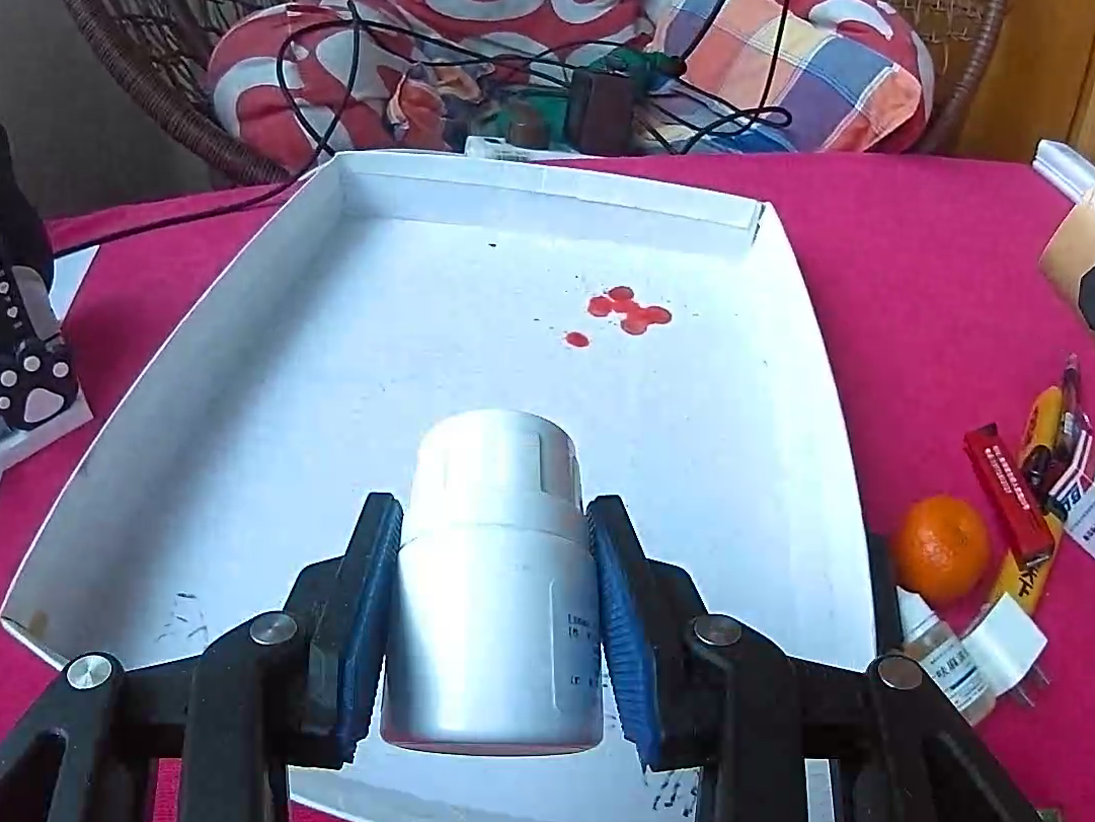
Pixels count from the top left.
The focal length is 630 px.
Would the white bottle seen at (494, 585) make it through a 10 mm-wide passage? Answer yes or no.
No.
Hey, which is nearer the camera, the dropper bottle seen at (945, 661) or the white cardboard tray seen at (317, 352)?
dropper bottle
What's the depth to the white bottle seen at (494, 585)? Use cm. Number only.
9
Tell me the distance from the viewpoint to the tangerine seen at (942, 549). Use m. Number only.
0.17
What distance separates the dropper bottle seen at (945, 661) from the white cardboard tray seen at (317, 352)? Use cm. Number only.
28
